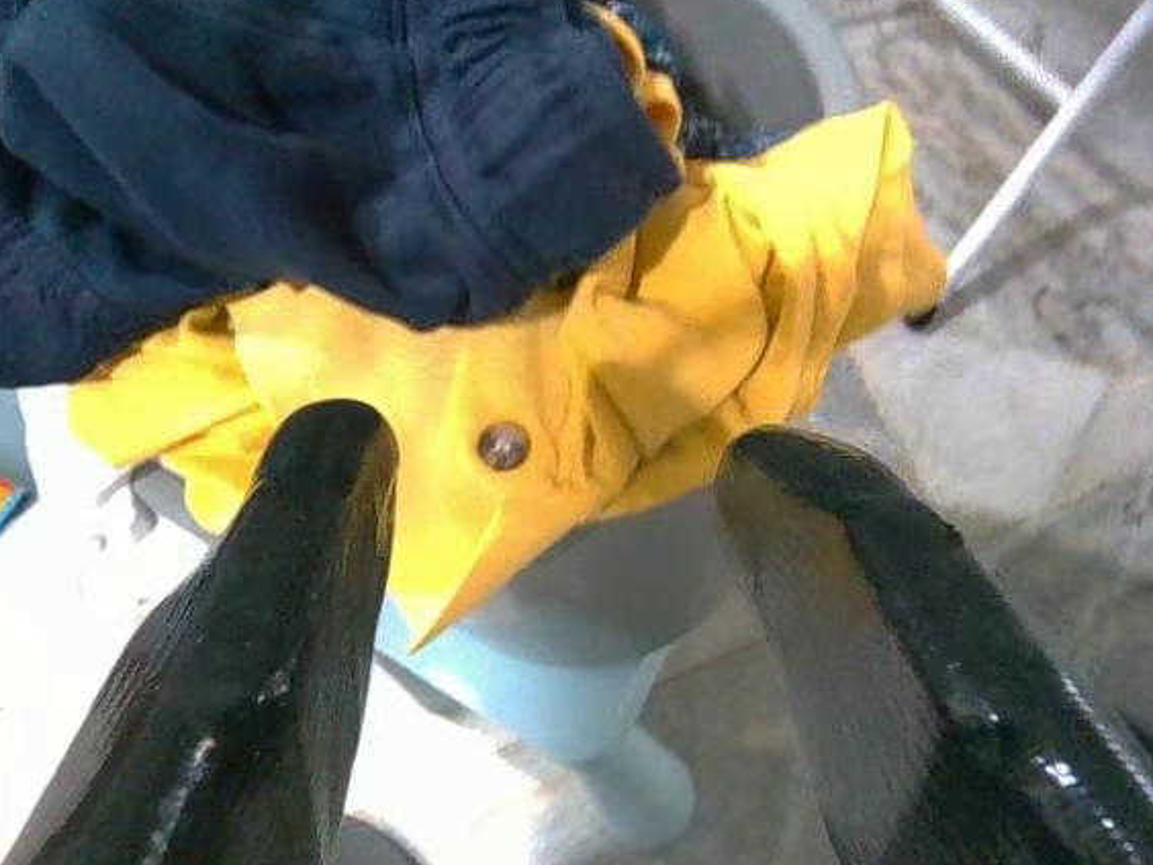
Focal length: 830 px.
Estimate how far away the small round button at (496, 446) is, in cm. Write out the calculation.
Physical size ≈ 1.2 cm
Edges: (477, 446), (528, 446)
Size in the image = 528 − 477 = 51 px
Distance = focal length × physical size ÷ size in the image = 830 × 1.2 ÷ 51 = 19.5 cm
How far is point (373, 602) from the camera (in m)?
0.09
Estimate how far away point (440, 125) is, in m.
0.18
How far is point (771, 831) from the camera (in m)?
0.68
